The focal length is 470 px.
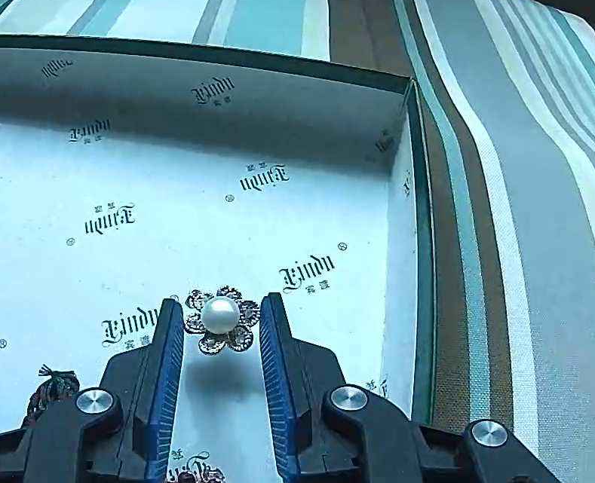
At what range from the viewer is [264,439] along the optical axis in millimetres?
123

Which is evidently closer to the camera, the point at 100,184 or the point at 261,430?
the point at 261,430

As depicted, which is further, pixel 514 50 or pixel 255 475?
pixel 514 50

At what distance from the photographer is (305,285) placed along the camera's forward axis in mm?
150

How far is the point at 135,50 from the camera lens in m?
0.162

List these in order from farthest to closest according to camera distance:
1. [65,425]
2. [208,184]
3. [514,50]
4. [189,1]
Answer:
[514,50] > [189,1] > [208,184] > [65,425]

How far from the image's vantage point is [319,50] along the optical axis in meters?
0.240

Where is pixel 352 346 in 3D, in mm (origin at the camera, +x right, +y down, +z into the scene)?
(18, 33, 141)

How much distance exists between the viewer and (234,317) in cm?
13.0

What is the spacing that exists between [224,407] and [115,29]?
20.8cm

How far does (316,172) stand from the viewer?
17.7 centimetres

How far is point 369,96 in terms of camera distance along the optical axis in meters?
0.167

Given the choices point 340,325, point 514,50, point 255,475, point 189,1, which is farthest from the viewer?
point 514,50

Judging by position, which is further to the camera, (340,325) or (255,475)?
(340,325)

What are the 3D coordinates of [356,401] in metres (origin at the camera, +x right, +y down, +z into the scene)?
(0.012, 0.030, 0.082)

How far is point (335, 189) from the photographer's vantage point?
17.3 centimetres

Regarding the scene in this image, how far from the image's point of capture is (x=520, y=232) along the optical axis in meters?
0.175

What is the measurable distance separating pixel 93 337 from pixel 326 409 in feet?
0.276

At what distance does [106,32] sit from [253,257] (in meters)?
0.165

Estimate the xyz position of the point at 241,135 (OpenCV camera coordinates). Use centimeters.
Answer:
(-2.2, -4.2, 18.1)

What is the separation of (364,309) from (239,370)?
4.4cm

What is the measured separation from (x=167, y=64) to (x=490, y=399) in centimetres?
16.9

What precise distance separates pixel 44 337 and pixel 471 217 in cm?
16.2
